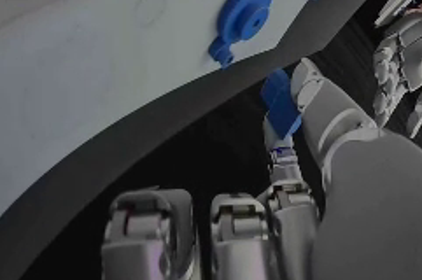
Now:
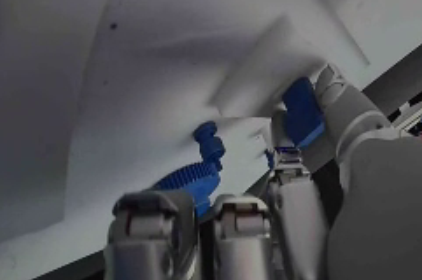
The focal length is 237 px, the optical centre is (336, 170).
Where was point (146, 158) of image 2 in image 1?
out of view
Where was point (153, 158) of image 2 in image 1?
out of view
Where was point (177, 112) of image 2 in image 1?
out of view
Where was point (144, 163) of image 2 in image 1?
out of view
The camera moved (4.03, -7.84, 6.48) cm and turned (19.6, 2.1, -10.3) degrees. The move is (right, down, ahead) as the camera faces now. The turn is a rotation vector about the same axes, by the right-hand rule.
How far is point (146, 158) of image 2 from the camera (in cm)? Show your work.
Match in image 1: out of view, so can't triangulate
Depth ≈ 10.1 cm
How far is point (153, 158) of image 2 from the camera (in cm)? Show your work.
Match in image 1: out of view, so can't triangulate
Depth ≈ 10.7 cm
